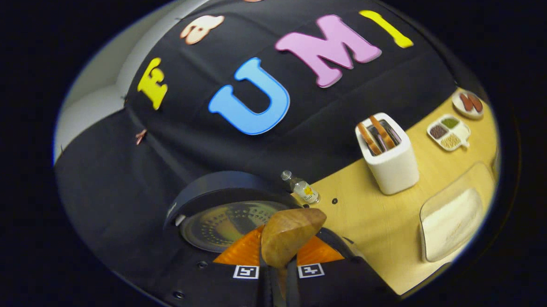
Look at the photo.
Query: checking depth order, point column 167, row 129 or point column 211, row 115 nearer the camera?
A. point column 167, row 129
B. point column 211, row 115
Result: B
Query: closer one? point column 368, row 87 / point column 384, row 155
A. point column 368, row 87
B. point column 384, row 155
Result: B
Query: Compare point column 377, row 90 with point column 275, row 225: which one is closer to the camera?
A. point column 275, row 225
B. point column 377, row 90
Result: A
Query: Point column 354, row 191 is how far from the camera?
A. 0.206 m
B. 0.096 m
C. 0.442 m
D. 0.045 m
Result: C
Query: What is the direct line distance between point column 377, row 90 and point column 384, row 155?
A. 0.386 m
B. 0.700 m
C. 0.213 m
Result: A
